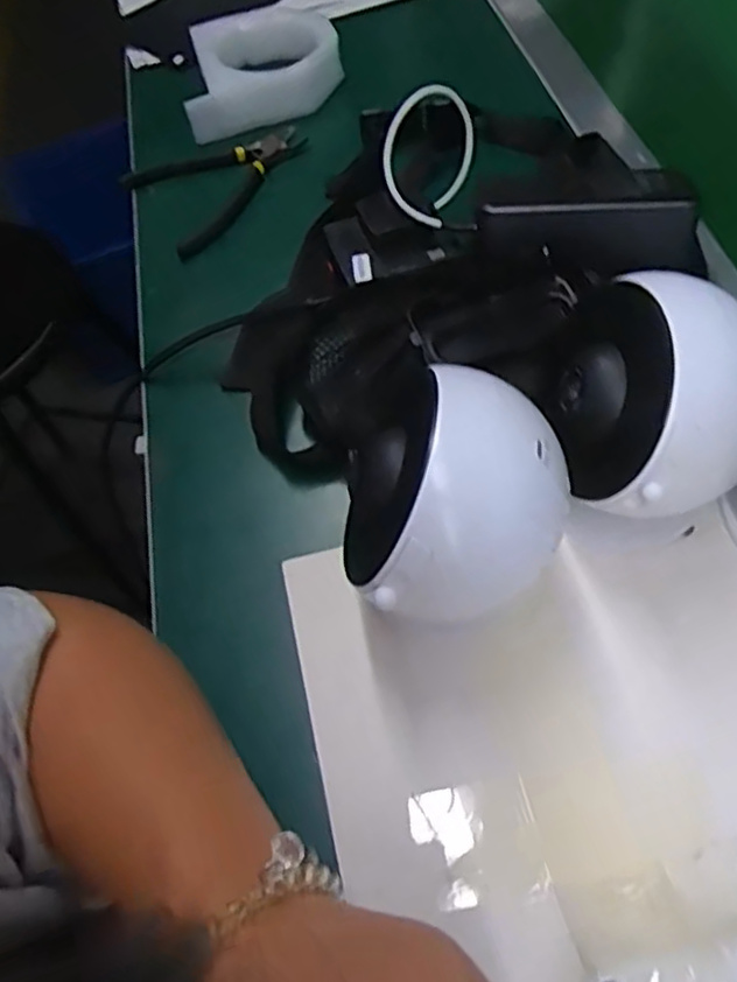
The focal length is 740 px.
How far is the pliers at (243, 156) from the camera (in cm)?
57.2
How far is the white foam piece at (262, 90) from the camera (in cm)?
62.0
